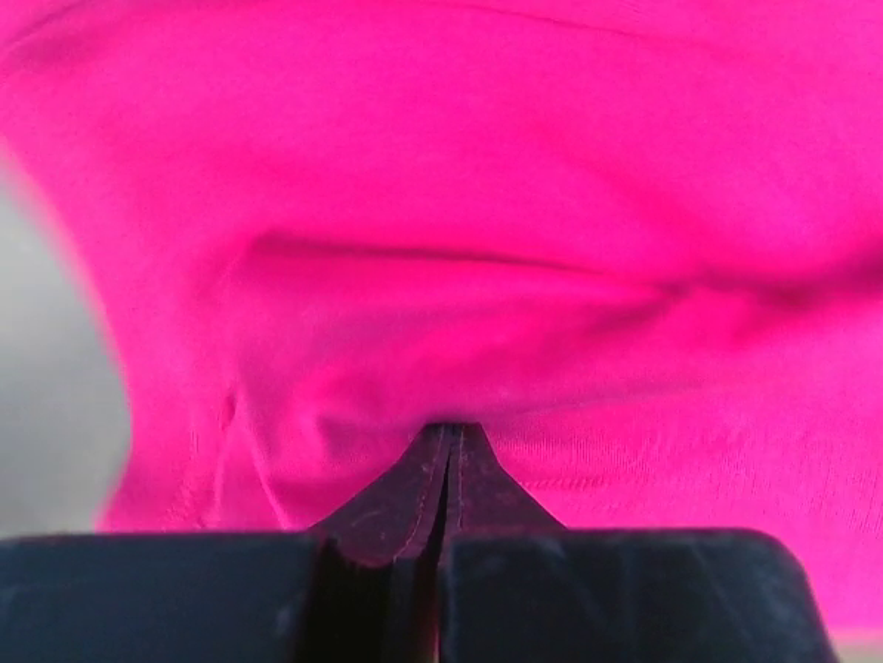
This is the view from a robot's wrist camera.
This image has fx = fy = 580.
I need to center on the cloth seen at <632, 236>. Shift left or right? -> Relative to the gripper, the cloth is on the right.
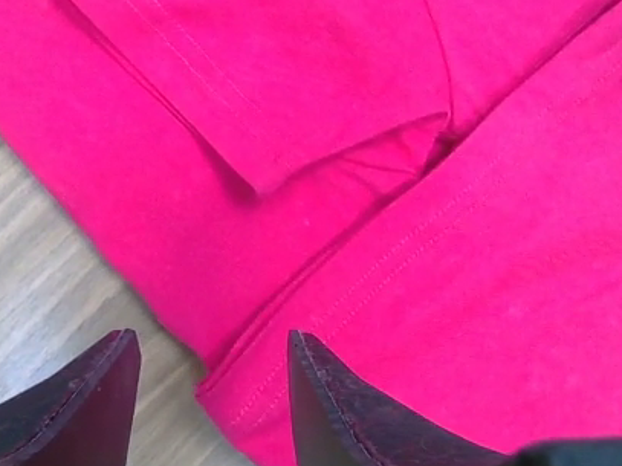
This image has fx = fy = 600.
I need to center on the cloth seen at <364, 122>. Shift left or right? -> Relative to the gripper, the cloth seen at <364, 122> is on the right.
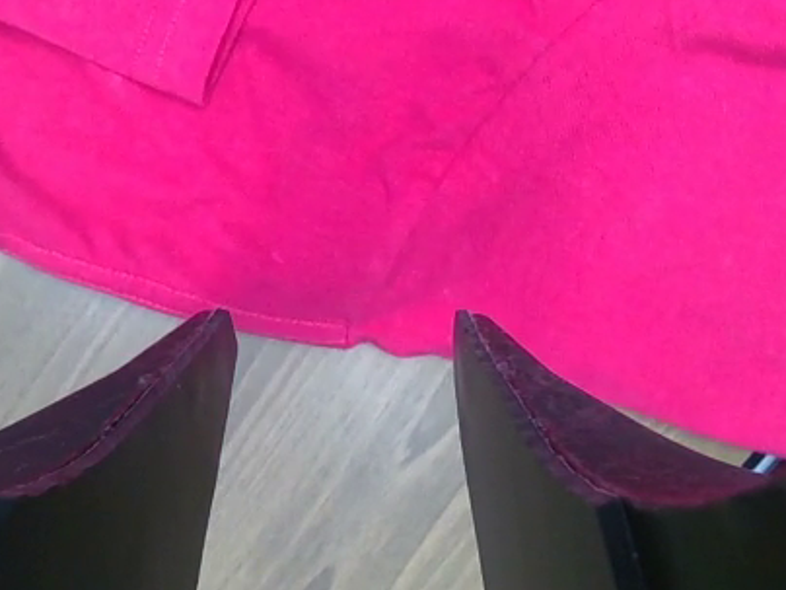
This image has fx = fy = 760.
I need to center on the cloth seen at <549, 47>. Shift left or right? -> Relative to the gripper, the cloth seen at <549, 47> is on the right.
